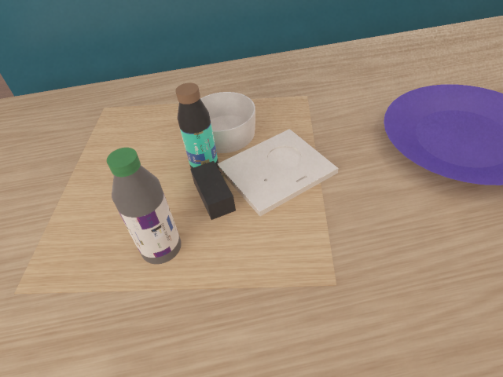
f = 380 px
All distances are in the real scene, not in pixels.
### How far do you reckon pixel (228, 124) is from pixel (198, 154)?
Around 5.1 in.

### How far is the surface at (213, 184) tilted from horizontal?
Around 0°.

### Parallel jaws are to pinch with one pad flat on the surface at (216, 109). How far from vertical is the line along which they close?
Around 84°.

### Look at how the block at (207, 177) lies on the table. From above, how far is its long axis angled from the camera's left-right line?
Around 67°.

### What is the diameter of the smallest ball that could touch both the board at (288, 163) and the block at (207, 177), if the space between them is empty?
Around 0.3 in.

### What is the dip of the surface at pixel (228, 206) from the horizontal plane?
Around 90°.

